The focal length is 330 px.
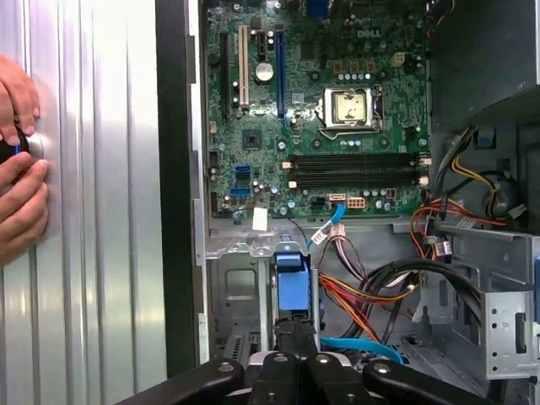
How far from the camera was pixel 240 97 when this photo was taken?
36.1 centimetres

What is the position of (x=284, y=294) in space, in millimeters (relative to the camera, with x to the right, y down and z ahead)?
(11, 62, 236)

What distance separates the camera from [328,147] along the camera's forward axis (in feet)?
1.24

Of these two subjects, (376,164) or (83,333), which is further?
(83,333)

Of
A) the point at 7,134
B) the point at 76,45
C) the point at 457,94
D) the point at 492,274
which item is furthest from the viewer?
the point at 76,45

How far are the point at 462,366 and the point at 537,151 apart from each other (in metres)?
0.24

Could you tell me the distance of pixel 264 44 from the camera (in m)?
0.37

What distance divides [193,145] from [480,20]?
275mm

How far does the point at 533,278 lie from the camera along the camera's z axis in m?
0.23

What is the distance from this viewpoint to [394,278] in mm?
370

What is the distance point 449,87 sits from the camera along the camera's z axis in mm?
347

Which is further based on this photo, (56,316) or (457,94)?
(56,316)

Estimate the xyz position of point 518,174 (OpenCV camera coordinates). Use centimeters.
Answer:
(28.9, -3.7, 38.3)

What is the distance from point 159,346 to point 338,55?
15.75 inches

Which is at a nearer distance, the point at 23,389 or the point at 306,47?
the point at 306,47

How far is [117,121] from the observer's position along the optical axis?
39.3 cm

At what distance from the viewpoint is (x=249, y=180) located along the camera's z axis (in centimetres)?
37.6

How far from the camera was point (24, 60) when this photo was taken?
1.280 feet

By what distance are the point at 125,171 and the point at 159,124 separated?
20.4 centimetres

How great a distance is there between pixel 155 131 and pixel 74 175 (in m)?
0.11

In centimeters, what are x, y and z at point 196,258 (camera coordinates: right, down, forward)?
(-5.0, 3.5, 22.5)

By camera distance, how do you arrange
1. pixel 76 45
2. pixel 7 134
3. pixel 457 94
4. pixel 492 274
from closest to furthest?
1. pixel 492 274
2. pixel 457 94
3. pixel 7 134
4. pixel 76 45

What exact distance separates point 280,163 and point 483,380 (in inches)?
11.10
